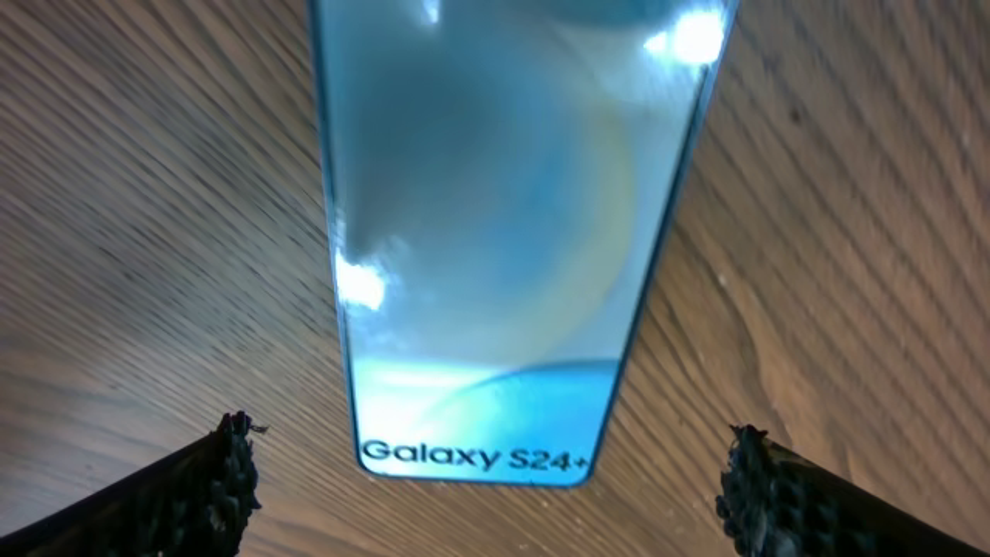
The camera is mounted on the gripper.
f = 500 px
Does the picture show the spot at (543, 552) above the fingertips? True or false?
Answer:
false
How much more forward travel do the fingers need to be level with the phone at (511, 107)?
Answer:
3.4 centimeters
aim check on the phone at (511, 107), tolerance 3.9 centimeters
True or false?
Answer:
false
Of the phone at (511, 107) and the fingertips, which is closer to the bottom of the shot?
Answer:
the fingertips
